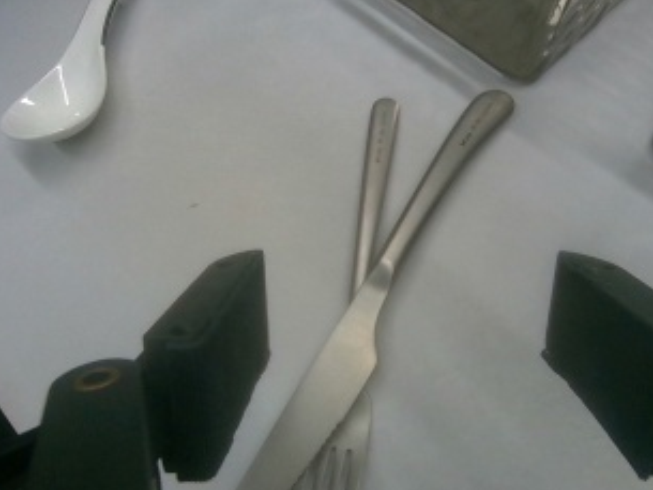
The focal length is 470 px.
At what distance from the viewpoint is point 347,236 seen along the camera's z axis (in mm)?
202

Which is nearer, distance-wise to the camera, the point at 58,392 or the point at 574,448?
the point at 58,392

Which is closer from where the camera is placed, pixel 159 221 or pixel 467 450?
pixel 467 450

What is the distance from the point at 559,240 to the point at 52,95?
0.252 meters

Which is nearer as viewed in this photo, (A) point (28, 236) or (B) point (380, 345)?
(B) point (380, 345)

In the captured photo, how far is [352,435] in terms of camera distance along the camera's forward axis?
16.7cm

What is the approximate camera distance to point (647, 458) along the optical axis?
0.221 ft

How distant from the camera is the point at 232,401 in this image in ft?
0.266

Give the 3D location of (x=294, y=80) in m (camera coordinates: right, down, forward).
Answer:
(-0.016, -0.084, 0.238)

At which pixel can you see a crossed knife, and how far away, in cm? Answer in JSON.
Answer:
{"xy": [384, 281], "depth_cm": 18.4}

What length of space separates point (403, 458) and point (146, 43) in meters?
0.243

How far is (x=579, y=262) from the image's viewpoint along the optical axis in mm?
88

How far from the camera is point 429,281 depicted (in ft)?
0.621

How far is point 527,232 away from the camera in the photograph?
192 mm

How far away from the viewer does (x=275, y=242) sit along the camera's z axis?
20.5cm

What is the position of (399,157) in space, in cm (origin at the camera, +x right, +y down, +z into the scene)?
(3.4, -4.1, 21.3)

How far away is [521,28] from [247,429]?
19.9 cm

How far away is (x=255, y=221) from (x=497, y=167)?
0.365 feet
